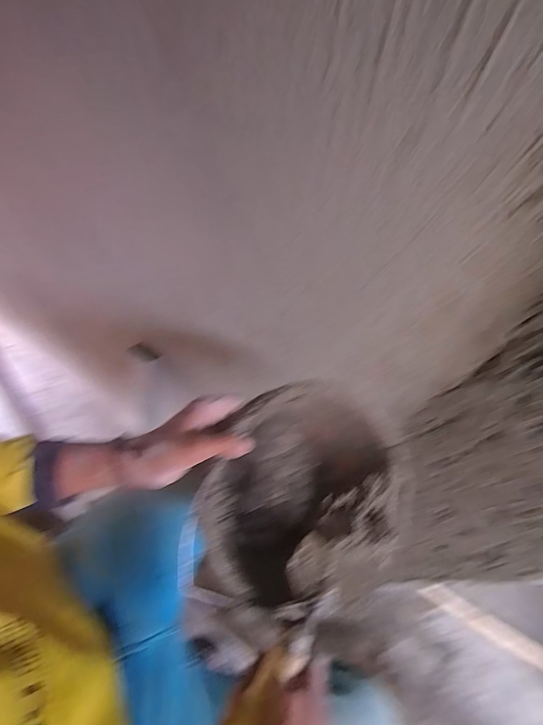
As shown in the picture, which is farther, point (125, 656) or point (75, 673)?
point (125, 656)

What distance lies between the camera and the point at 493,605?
1.74 meters

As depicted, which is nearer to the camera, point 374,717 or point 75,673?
point 75,673

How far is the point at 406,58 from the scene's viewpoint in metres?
0.26

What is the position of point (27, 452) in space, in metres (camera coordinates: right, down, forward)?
(-0.231, 0.085, 0.378)

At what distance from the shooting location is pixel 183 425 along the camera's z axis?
1.282 ft

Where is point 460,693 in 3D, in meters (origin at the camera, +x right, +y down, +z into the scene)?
(0.706, 1.234, 1.495)

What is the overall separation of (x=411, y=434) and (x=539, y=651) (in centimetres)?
145.3

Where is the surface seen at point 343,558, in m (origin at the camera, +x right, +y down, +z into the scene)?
(0.068, 0.185, 0.378)

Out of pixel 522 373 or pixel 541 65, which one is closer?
pixel 541 65

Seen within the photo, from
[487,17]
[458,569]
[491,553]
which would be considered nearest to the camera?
[487,17]

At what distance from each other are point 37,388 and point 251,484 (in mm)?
2077

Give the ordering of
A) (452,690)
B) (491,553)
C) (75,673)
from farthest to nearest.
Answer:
1. (452,690)
2. (491,553)
3. (75,673)

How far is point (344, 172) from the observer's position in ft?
1.15

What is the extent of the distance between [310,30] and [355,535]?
40.2 cm

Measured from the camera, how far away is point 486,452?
536 mm

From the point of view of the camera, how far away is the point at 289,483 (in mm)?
568

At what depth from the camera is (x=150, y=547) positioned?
0.55 meters

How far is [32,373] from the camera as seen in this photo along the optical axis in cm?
216.4

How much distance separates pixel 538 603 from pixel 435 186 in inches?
77.45

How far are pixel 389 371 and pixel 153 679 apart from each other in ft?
1.54

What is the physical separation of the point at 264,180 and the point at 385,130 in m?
0.15

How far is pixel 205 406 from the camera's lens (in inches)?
16.10
